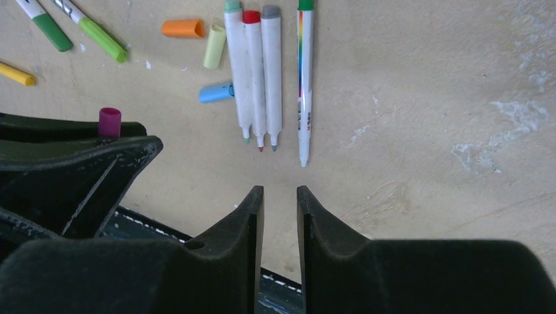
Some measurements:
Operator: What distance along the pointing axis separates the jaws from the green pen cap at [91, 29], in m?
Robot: 0.148 m
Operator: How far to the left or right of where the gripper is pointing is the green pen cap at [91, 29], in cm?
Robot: left by 15.6 cm
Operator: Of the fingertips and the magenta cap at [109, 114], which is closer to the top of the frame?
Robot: the magenta cap at [109, 114]
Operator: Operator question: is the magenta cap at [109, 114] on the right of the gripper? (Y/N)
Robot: N
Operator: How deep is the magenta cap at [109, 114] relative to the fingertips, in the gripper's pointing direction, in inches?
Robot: 1.5 in
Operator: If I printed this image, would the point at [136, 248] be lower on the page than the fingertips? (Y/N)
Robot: Y
